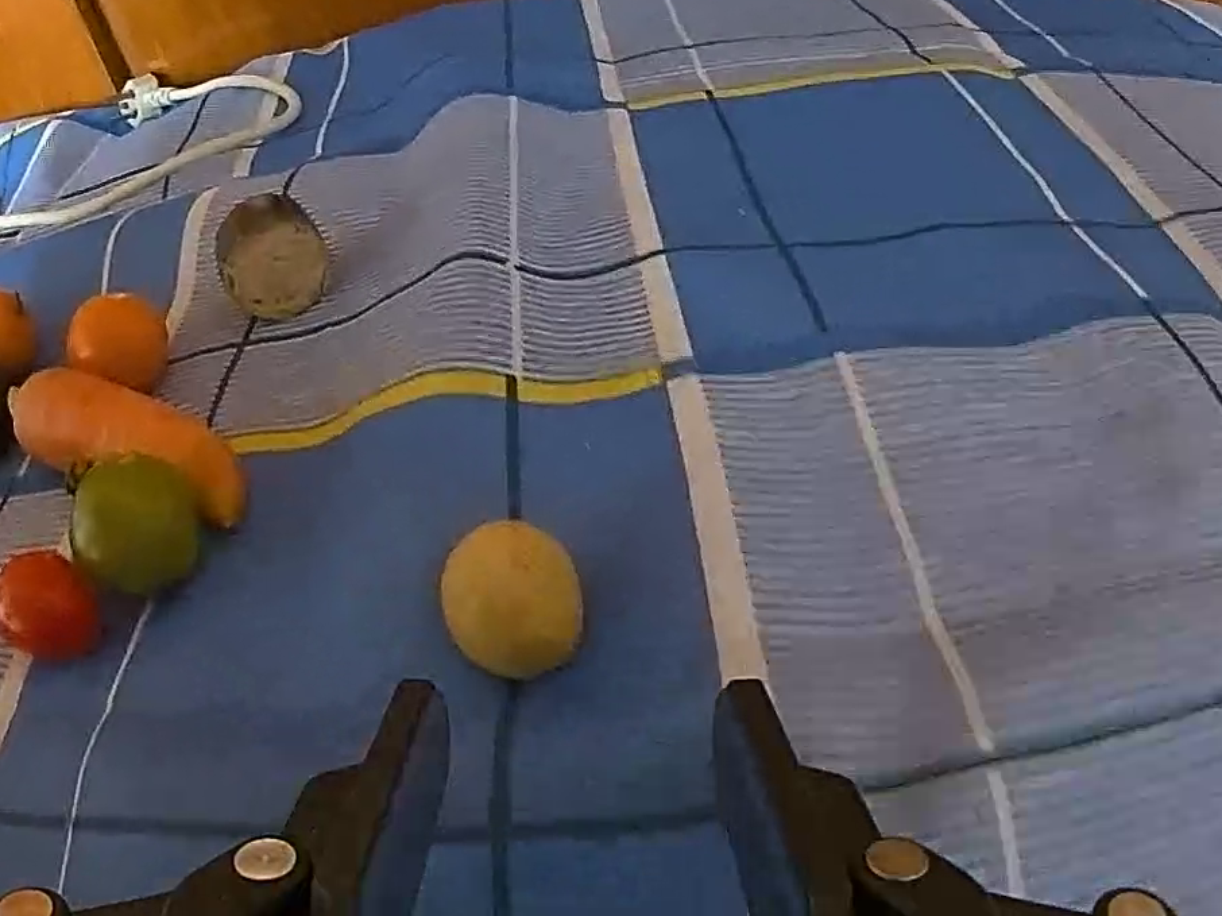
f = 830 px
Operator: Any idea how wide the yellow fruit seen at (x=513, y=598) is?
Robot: approximately 1.0 inches
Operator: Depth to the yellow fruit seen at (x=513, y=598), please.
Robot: approximately 5.5 inches
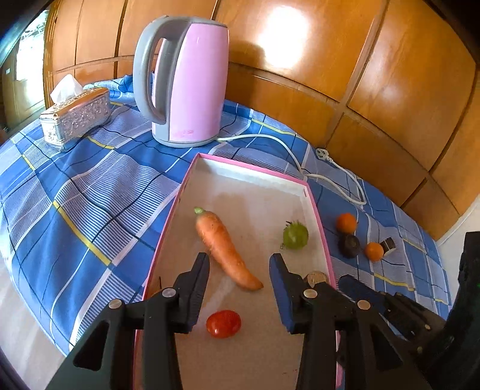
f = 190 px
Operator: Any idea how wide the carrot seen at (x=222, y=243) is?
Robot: approximately 1.0 inches
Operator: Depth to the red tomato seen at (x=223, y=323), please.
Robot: approximately 5.1 inches
